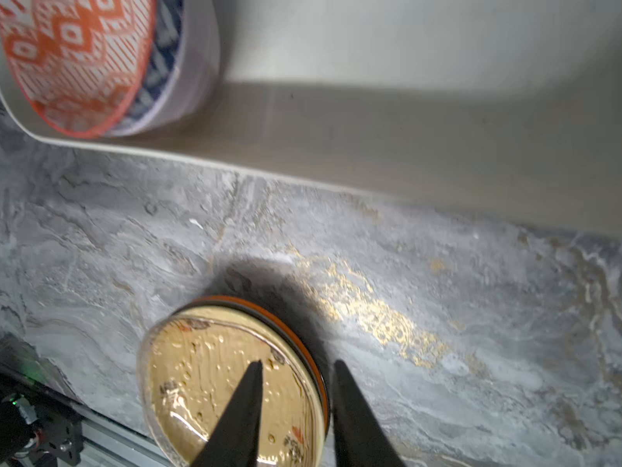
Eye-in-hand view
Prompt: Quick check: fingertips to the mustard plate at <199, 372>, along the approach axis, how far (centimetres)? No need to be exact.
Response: 8 cm from the fingertips.

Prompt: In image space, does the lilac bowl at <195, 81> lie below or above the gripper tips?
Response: In the 2D image, the lilac bowl at <195, 81> is above the gripper tips.

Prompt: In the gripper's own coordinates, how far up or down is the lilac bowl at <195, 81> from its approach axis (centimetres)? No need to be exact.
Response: The up/down offset of the lilac bowl at <195, 81> from the tool axis, in the tool frame, is 9 cm up.

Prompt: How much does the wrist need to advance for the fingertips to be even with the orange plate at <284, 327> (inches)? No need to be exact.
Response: Estimated 3 in.

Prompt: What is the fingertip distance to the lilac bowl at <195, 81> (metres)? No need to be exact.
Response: 0.15 m away.

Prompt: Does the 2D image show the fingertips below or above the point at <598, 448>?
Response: In the 2D image, the fingertips are above the point at <598, 448>.

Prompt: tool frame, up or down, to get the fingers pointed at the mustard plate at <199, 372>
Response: Move the gripper down.

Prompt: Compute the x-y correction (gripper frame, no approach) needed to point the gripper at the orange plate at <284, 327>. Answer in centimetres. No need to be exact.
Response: It's 1 cm to the left and 5 cm down in the gripper's frame.

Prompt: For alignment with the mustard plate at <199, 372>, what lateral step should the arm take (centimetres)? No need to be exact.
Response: 8 cm to the left, more or less.

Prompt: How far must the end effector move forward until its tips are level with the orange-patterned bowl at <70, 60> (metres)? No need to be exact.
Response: Around 0.13 m to go.

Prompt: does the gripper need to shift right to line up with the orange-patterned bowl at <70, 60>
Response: No.

